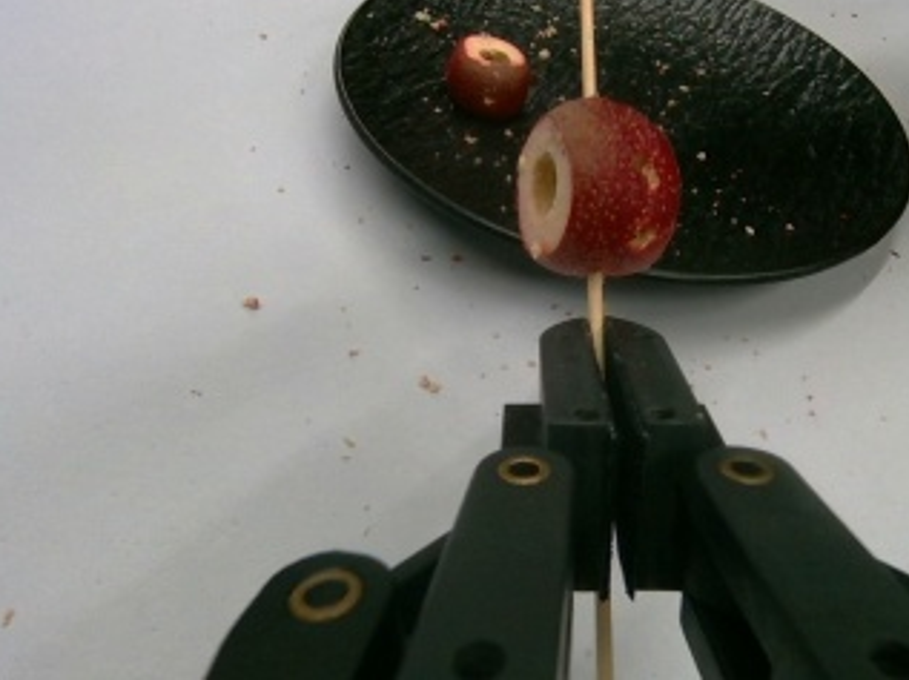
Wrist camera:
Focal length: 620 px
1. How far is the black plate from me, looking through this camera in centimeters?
Around 24.4cm.
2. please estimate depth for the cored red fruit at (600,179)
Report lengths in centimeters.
Around 8.2cm.
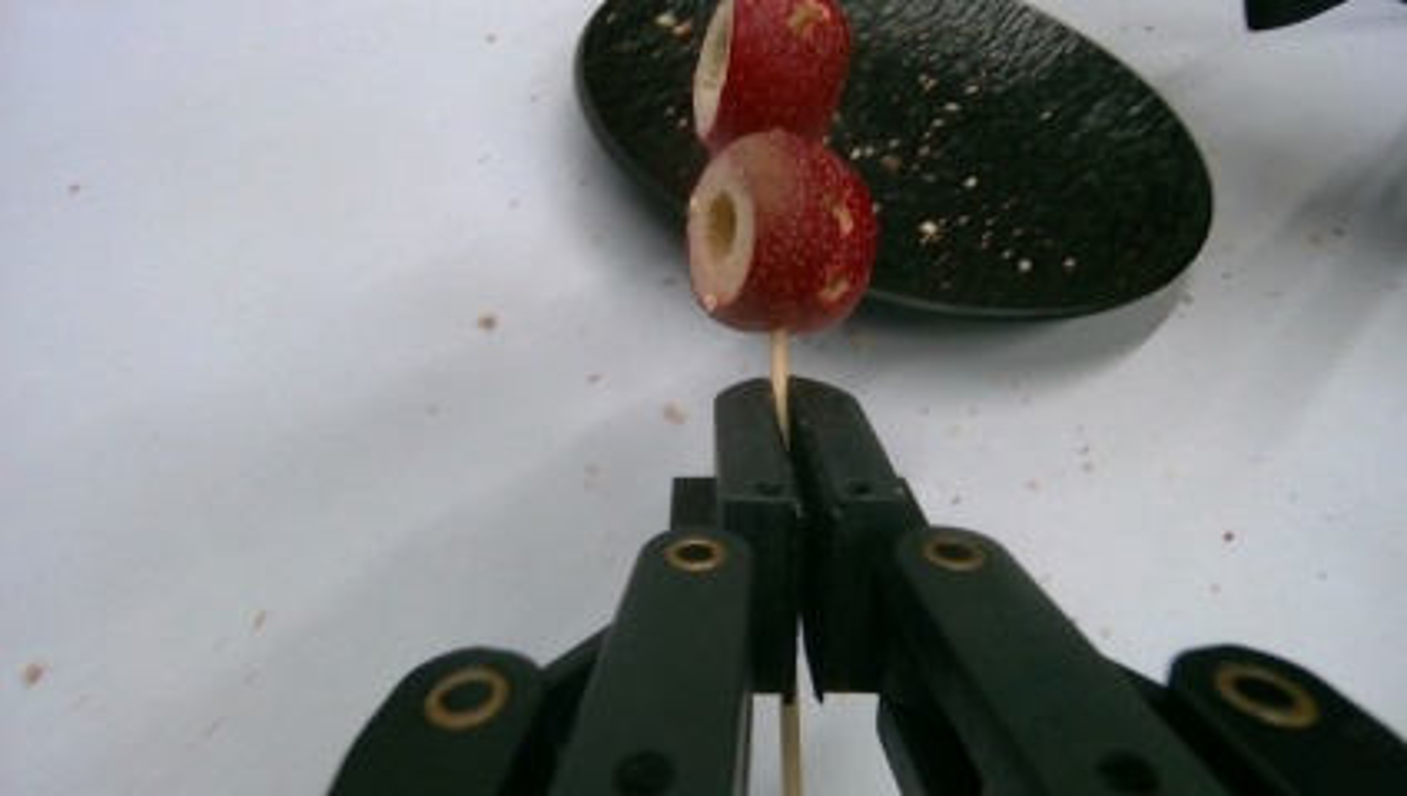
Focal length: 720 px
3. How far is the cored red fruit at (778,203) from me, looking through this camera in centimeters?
Around 8.2cm.
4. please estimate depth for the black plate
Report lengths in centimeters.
Around 24.6cm.
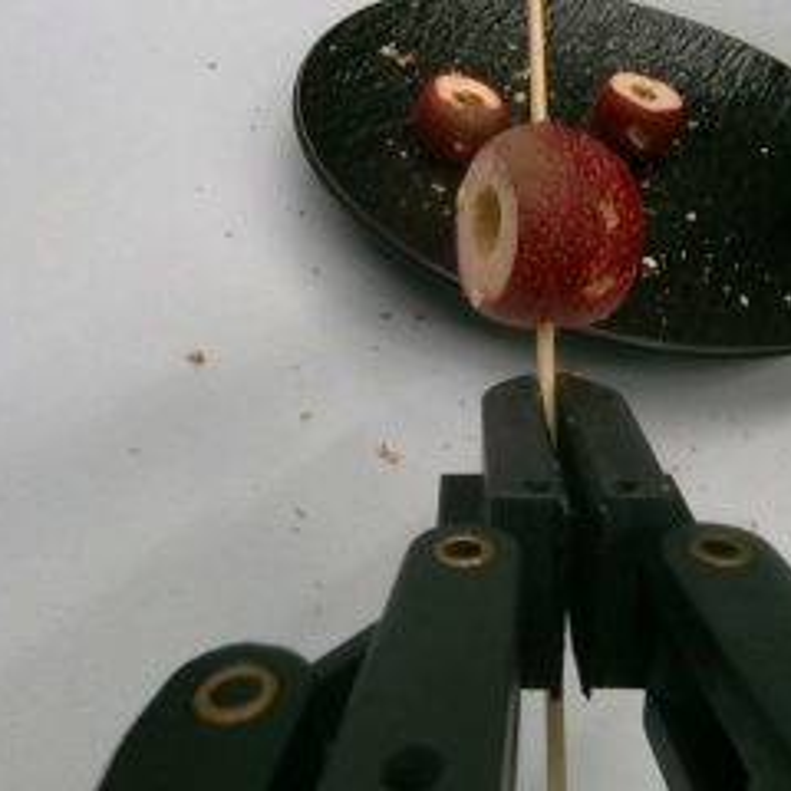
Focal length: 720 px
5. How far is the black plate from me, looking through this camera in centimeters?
Around 23.9cm.
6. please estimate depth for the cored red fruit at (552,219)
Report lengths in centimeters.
Around 8.1cm.
